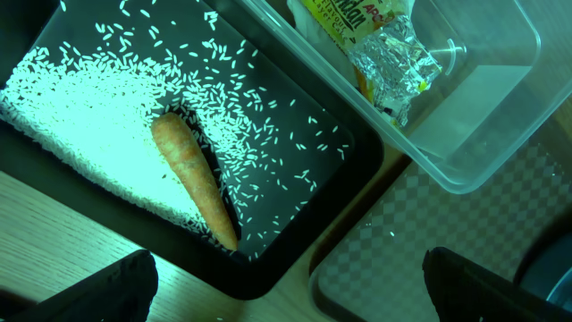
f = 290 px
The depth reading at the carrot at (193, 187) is 23.6 cm.
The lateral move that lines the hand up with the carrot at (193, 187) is 7.6 cm left.
